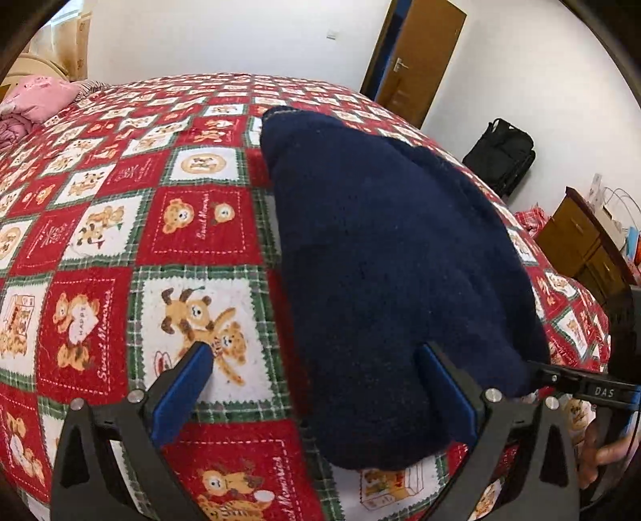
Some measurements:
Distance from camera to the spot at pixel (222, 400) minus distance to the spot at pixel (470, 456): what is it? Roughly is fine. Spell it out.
sixty-nine millimetres

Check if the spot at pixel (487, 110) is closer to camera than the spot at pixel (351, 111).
no

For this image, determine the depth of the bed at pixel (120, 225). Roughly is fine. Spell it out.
one hundred fifty-six millimetres

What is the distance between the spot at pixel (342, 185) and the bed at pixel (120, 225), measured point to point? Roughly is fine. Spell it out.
one hundred seventy-nine millimetres

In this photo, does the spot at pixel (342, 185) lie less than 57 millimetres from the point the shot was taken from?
no

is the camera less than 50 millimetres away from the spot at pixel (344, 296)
no

